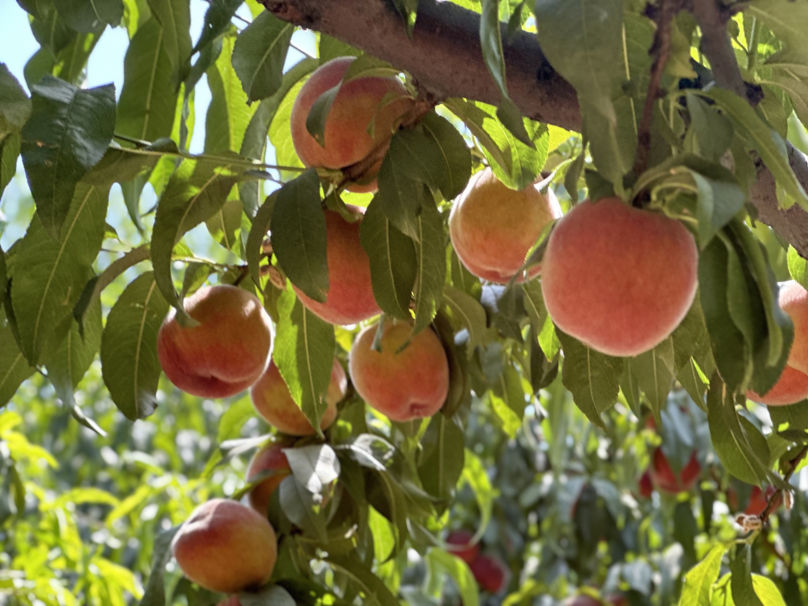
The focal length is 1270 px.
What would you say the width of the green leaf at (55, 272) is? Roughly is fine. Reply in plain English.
I'd estimate 4 centimeters.

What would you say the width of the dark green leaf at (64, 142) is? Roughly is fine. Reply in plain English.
I'd estimate 4 centimeters.

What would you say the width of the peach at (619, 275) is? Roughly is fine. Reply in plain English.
I'd estimate 7 centimeters.

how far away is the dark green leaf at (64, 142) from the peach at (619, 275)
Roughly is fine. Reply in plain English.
Straight line: 28 centimeters.

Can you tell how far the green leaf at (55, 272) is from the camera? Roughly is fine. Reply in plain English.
The depth is 75 centimeters.

